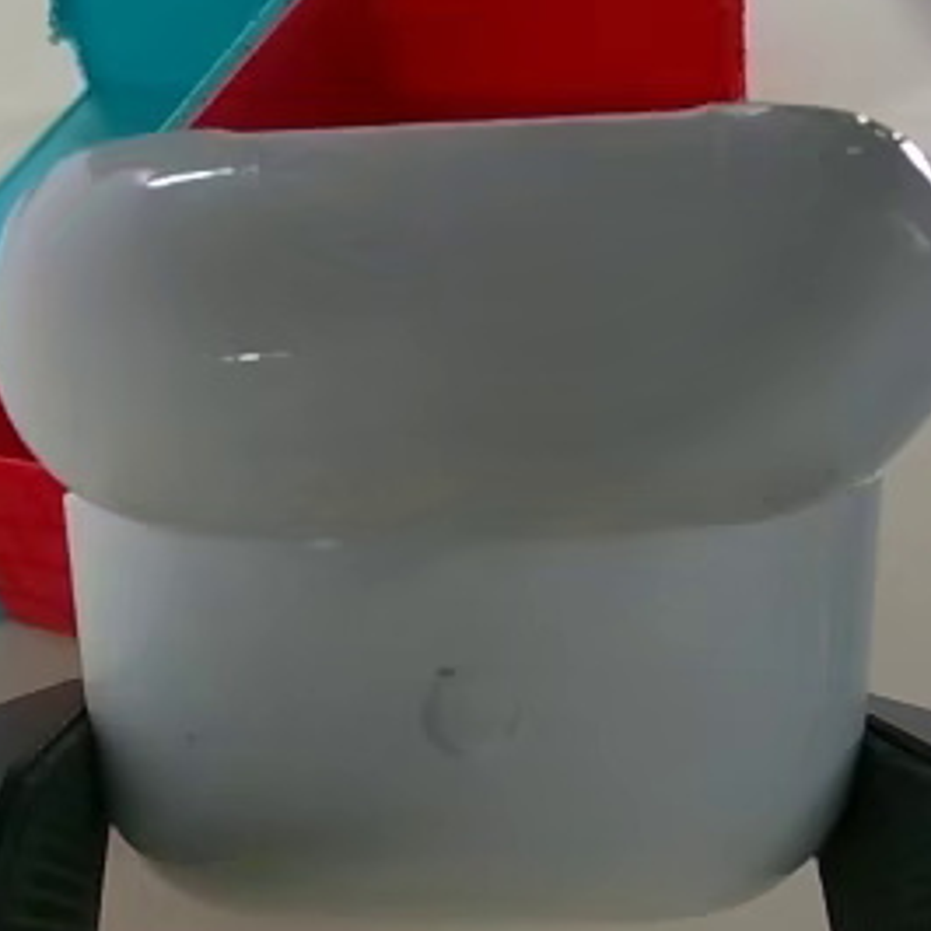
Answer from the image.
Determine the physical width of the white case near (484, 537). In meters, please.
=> about 0.050 m
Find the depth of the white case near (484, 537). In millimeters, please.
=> about 81 mm
